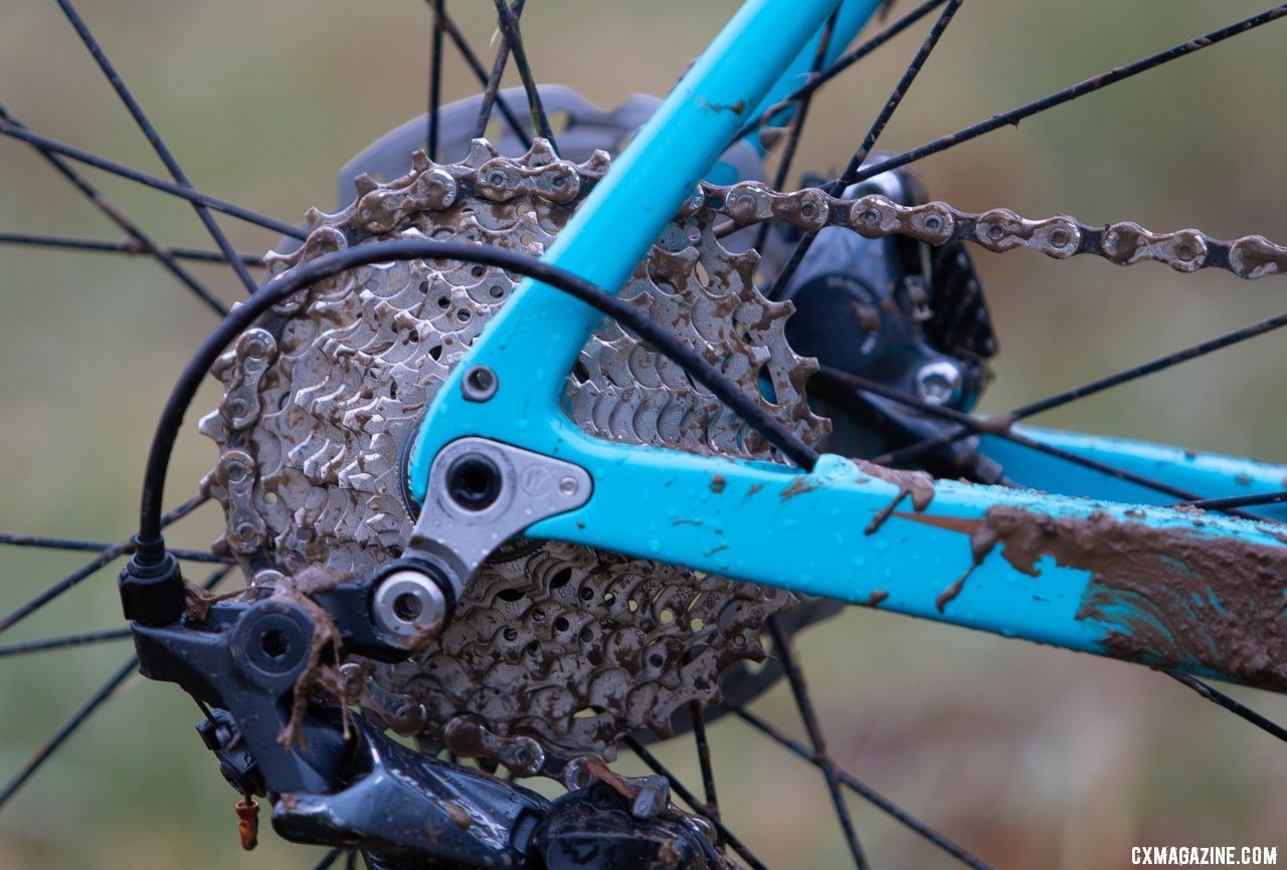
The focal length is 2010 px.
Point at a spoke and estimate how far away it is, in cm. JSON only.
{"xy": [1002, 431], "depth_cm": 43.4}
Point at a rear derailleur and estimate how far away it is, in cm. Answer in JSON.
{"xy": [358, 755], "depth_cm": 36.5}
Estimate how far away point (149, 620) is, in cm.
36.0
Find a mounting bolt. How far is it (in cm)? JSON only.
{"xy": [409, 604], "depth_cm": 36.3}
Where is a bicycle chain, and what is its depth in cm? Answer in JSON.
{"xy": [619, 390], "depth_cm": 38.2}
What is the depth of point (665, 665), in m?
0.40
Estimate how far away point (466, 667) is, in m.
0.40
